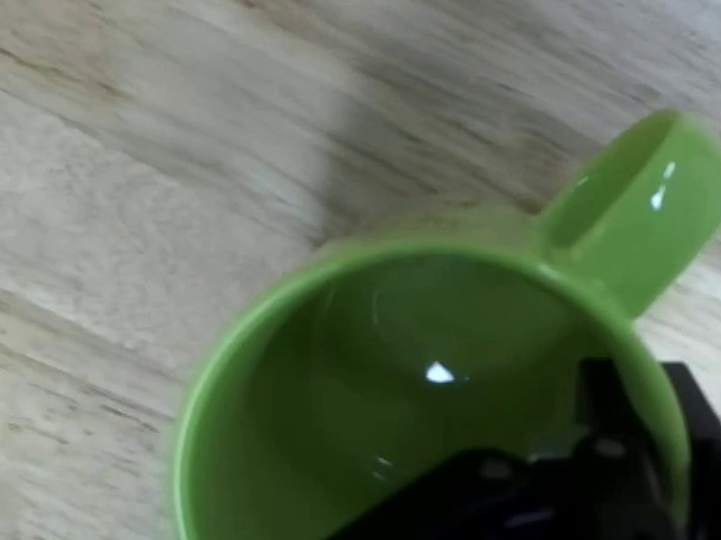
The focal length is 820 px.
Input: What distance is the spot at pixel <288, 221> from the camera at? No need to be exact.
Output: About 0.24 metres
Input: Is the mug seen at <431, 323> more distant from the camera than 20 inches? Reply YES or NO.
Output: NO
